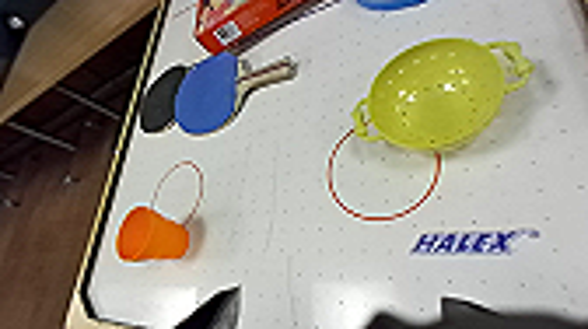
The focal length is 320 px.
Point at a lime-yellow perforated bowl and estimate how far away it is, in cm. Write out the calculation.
Position in the image: (439, 85)
Edge pixels: (442, 40), (442, 148)
Size in the image = 148 - 40 = 108 px
True size: about 10.8 cm
Distance = focal length * true size / size in the image = 320 * 10.8 / 108 = 32.0 cm
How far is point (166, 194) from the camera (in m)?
0.544
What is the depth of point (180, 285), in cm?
44.2
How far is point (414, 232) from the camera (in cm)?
30.0
